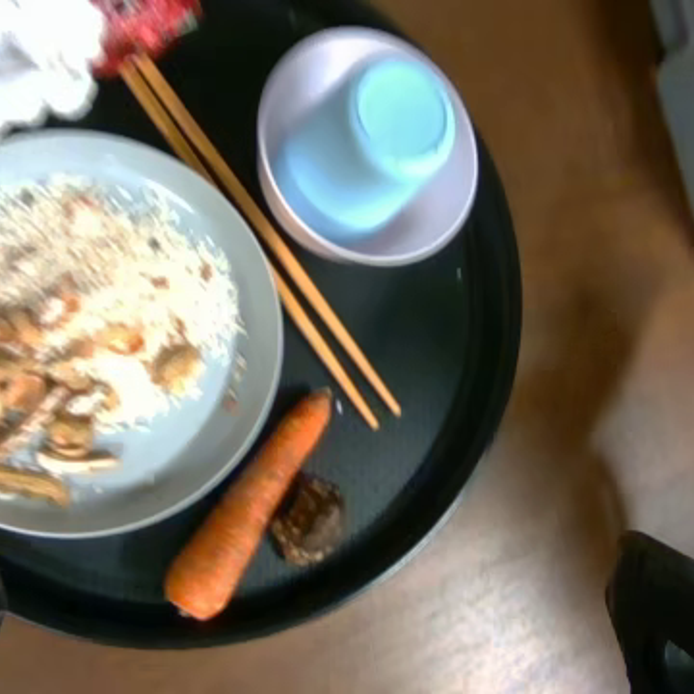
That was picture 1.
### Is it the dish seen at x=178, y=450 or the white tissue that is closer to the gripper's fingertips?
the dish

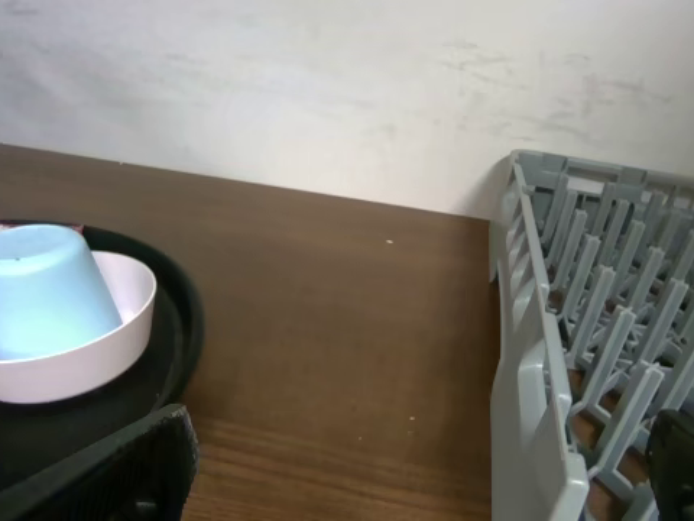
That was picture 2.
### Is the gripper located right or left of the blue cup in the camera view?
right

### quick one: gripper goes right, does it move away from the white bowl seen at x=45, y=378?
yes

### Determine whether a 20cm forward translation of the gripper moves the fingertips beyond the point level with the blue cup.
yes

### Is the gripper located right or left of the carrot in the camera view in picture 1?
right

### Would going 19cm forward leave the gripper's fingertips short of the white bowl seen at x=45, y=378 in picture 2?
no

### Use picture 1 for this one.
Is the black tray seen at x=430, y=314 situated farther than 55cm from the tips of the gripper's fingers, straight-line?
no

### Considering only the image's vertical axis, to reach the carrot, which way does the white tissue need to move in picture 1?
down

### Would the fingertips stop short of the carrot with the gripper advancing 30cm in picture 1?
no

